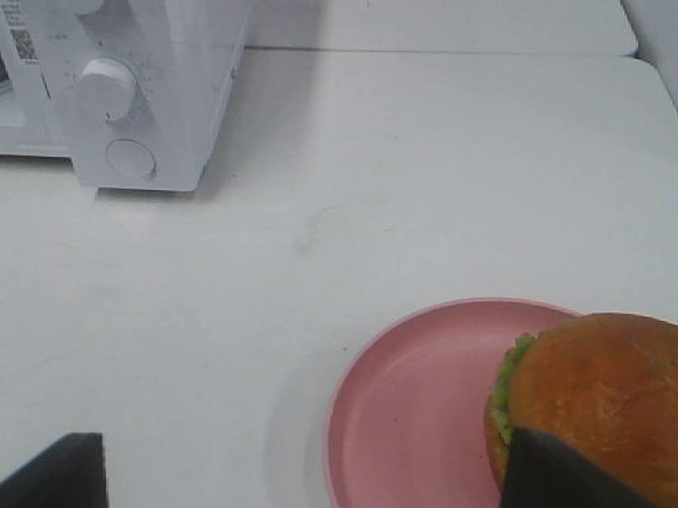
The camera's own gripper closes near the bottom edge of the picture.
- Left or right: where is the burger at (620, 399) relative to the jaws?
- Right.
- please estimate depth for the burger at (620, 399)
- About 0.293 metres.
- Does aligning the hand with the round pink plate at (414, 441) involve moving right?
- Yes.
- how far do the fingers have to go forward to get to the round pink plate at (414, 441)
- About 0.236 metres.
